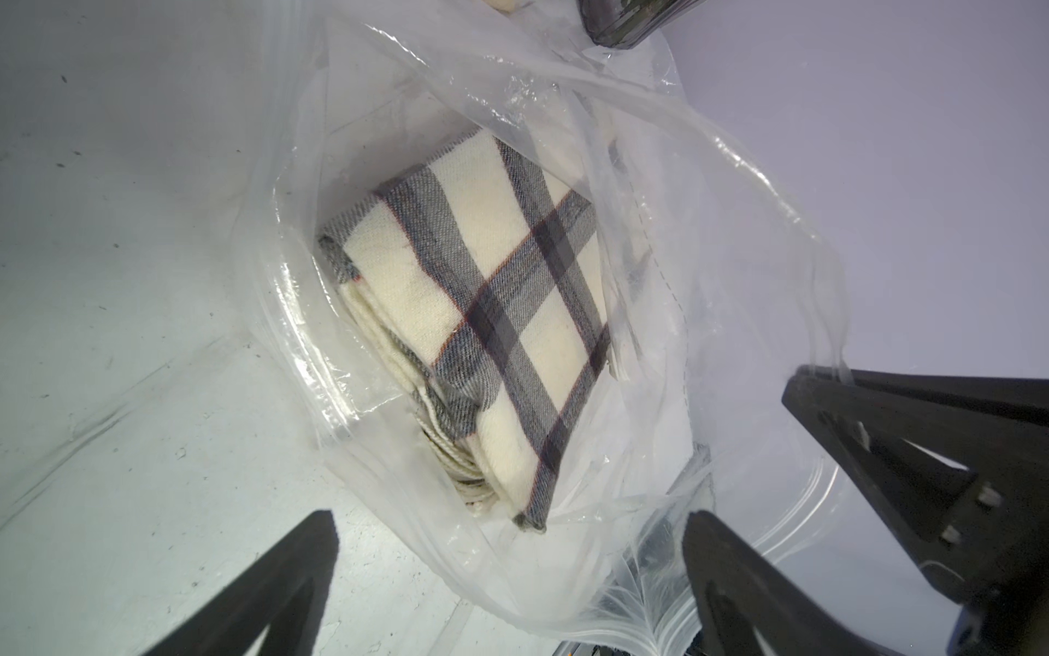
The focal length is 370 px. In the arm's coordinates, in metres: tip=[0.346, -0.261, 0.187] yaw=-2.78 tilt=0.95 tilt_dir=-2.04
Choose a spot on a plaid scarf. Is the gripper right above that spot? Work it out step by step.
Plaid scarf: pixel (499, 285)
Where the gripper would land: (309, 442)
Offset right in the image ≈ 0.114 m
Offset up in the image ≈ 0.098 m
Image right, in the arm's axes = (cos(yaw), sin(yaw)) = (cos(-2.78), sin(-2.78)) = (-0.935, -0.354)
Image up, in the arm's axes = (-sin(yaw), cos(yaw)) = (0.354, -0.935)
Move = offset right · image right + offset up · image up = 0.114 · (-0.935, -0.354) + 0.098 · (0.354, -0.935) = (-0.072, -0.132) m
Target = tip + move = (0.346, -0.261) + (-0.072, -0.132) = (0.274, -0.393) m
Length of the move = √((-0.072)² + (-0.132)²) = 0.150 m
Lined up (within 0.02 m)? 0.150 ≥ 0.02, so no
